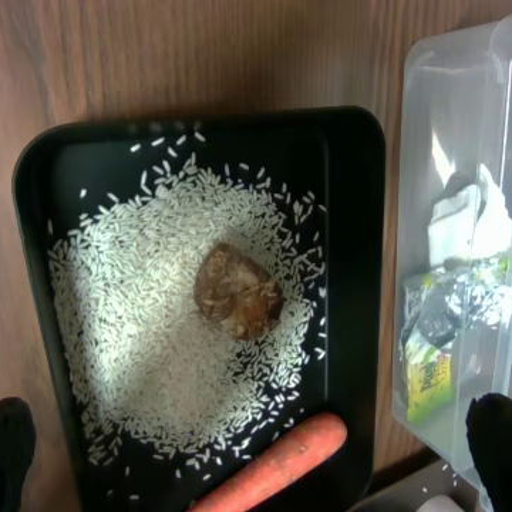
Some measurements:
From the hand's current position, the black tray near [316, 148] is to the right.
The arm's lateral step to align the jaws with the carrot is 0.04 meters to the right.
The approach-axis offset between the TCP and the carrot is 0.16 meters.
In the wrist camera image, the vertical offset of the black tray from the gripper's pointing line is 0.01 meters up.
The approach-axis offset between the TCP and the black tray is 0.21 meters.
